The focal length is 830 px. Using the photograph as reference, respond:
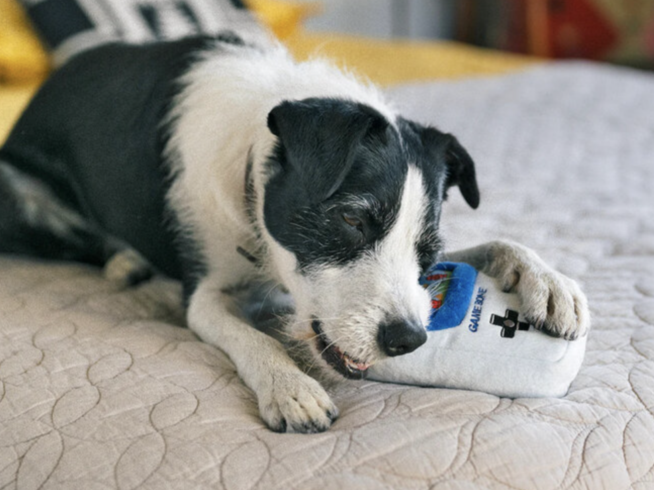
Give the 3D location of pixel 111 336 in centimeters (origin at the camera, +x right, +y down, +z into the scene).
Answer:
(-31, 13, 122)

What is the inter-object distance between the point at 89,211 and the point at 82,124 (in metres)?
0.18

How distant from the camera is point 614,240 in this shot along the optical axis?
1685 millimetres

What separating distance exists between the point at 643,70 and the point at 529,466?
172 inches

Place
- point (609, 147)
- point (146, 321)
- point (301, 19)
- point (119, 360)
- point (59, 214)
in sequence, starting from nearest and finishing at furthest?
point (119, 360) → point (146, 321) → point (59, 214) → point (609, 147) → point (301, 19)

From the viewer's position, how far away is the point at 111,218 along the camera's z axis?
64.2 inches

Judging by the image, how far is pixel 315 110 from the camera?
3.83 ft

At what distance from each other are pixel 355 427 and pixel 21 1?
95.1 inches

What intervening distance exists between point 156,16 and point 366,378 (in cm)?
204

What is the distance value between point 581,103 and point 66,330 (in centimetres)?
210

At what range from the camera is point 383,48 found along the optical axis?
350 cm

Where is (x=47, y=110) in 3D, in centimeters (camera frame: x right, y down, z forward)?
(-58, -28, 175)

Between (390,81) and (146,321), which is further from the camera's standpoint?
(390,81)

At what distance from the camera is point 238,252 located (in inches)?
56.0

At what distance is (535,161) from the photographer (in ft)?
7.32

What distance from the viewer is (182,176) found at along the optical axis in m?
1.45

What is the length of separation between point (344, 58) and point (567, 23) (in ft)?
6.90

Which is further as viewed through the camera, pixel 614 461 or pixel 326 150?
pixel 326 150

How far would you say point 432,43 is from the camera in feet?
13.2

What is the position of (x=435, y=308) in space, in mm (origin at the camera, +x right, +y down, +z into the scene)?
(153, 90, 1178)

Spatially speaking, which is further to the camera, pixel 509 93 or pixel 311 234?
pixel 509 93

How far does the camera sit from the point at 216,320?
4.24 feet

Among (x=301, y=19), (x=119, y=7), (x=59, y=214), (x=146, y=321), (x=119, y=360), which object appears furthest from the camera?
(x=301, y=19)
